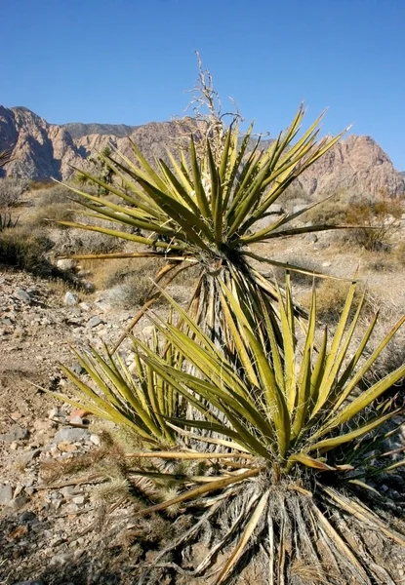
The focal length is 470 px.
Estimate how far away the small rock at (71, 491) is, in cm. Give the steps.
Edge pixels: (60, 491), (82, 491)
Actual size ≈ 15.7 cm
Size in pixels = 82 − 60 = 22 px
Distance = focal length × actual size / size in pixels = 470 × 15.7 / 22 = 335.4 cm
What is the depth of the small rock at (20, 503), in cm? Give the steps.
Edge pixels: (9, 507), (28, 497)
Actual size ≈ 14.9 cm
Size in pixels = √((28 − 9)² + (507 − 497)²) = 21 px
Distance = focal length × actual size / size in pixels = 470 × 14.9 / 21 = 333.5 cm
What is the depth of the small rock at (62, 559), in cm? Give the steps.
Edge pixels: (50, 560), (72, 558)
Actual size ≈ 12.6 cm
Size in pixels = √((72 − 50)² + (560 − 558)²) = 22 px
Distance = focal length × actual size / size in pixels = 470 × 12.6 / 22 = 269.2 cm
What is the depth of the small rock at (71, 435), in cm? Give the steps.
Edge pixels: (54, 434), (88, 435)
Actual size ≈ 30.1 cm
Size in pixels = √((88 − 54)² + (435 − 434)²) = 34 px
Distance = focal length × actual size / size in pixels = 470 × 30.1 / 34 = 416.1 cm
